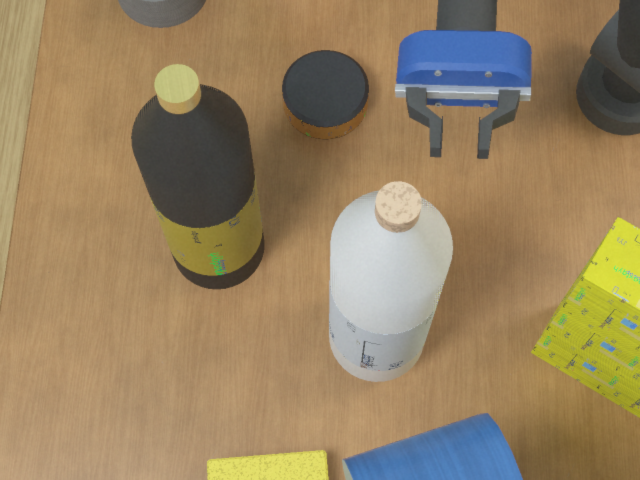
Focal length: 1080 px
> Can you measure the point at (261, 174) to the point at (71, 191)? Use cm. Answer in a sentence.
The Euclidean distance from the point at (261, 174) to the point at (71, 191) measures 18.5 centimeters.
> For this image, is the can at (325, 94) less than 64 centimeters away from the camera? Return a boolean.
false
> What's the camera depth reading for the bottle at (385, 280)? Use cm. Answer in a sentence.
The range from the camera to the bottle at (385, 280) is 74.3 centimeters.
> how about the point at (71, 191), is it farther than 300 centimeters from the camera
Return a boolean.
false
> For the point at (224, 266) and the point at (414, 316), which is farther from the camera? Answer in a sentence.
For the point at (224, 266) versus the point at (414, 316), the deeper object is the point at (224, 266).
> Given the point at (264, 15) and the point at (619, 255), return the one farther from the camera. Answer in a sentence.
Of the point at (264, 15) and the point at (619, 255), the one with the larger depth is the point at (264, 15).
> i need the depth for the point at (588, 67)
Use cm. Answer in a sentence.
Relative to the camera, the point at (588, 67) sits at a depth of 105.0 centimeters.
